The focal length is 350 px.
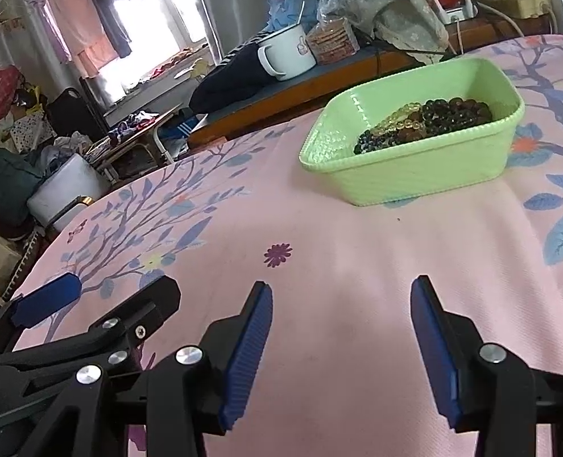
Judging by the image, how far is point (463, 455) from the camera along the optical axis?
11.0cm

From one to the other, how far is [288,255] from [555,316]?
7.53 inches

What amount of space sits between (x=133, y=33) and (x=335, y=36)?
187.0 cm

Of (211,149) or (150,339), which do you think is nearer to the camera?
(150,339)

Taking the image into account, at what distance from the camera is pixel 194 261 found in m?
0.333

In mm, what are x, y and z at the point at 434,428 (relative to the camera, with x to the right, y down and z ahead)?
(63, 91, 126)

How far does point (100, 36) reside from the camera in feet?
4.858

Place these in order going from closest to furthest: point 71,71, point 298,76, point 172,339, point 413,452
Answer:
point 413,452
point 172,339
point 298,76
point 71,71

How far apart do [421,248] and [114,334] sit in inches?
7.01

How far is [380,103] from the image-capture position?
0.341 m

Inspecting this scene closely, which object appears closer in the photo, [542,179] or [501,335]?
[501,335]

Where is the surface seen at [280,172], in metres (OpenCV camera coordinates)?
(-0.002, -0.063, 0.395)

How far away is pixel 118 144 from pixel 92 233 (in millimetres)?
1415

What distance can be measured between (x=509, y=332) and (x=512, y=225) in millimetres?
75

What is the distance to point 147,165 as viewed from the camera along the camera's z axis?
1.885 meters

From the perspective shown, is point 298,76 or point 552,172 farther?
point 298,76

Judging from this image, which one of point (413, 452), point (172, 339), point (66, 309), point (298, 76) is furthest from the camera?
point (298, 76)

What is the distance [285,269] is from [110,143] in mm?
1938

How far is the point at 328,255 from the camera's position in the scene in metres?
0.248

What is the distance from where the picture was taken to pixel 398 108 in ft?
1.103

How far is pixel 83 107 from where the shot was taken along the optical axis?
6.490 feet

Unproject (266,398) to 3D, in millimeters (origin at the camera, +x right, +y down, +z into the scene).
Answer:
(-12, 96, 182)

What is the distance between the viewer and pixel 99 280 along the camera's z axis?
16.28 inches
